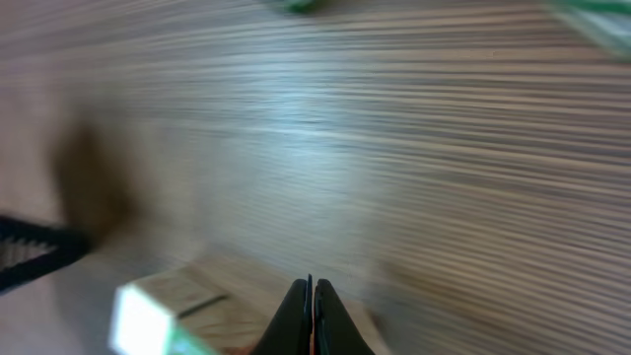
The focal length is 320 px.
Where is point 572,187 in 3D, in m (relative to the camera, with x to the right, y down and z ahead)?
(0.070, 0.003, 0.085)

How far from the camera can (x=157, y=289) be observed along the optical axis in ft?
0.441

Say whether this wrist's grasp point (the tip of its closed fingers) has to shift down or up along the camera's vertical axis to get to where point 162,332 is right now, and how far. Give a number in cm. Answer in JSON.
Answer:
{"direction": "down", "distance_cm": 2.5}

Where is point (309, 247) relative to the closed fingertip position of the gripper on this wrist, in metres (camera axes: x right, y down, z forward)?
(-0.001, -0.008, 0.029)

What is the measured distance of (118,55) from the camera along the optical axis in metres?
0.184

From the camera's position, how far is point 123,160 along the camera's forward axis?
0.594 ft

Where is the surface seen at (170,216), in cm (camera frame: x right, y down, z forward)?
(-7.2, 2.0, 16.2)

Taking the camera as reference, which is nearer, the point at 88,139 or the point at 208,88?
the point at 208,88

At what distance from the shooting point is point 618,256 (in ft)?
0.266

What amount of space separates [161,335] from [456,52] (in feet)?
0.475

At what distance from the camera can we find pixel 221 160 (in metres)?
0.145

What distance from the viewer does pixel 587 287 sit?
8.4 centimetres

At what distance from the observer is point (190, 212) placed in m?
0.155

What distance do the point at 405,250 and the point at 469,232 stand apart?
2.1 cm

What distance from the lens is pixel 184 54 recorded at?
15.7 centimetres

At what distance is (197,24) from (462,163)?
0.441ft

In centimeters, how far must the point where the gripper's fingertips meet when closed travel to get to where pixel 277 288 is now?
4.0

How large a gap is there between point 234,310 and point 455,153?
106mm

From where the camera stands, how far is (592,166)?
0.083 meters

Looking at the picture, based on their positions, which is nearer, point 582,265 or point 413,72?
point 582,265

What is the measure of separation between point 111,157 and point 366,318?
16.7cm

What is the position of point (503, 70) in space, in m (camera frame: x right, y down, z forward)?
(0.056, -0.031, 0.093)

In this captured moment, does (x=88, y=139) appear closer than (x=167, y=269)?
No

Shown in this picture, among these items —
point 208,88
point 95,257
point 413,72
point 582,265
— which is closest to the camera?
point 582,265

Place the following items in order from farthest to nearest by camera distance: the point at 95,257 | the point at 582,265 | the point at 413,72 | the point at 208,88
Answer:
the point at 95,257
the point at 208,88
the point at 413,72
the point at 582,265

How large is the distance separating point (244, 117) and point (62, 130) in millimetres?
158

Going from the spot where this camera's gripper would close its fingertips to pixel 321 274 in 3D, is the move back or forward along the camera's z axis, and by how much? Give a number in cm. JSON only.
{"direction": "forward", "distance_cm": 2.6}
